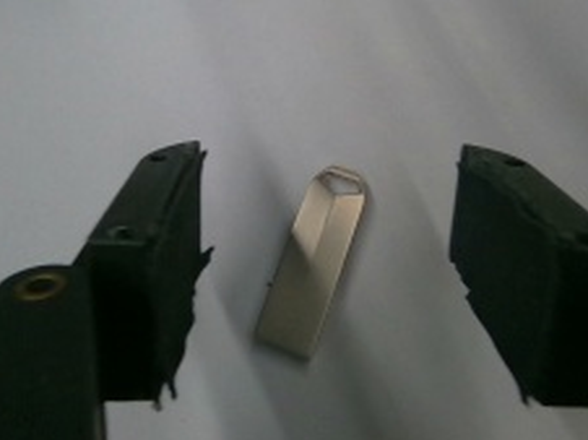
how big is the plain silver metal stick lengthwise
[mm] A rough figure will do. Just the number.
40

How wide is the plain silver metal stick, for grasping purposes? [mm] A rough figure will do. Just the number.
13

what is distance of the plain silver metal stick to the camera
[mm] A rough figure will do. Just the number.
116

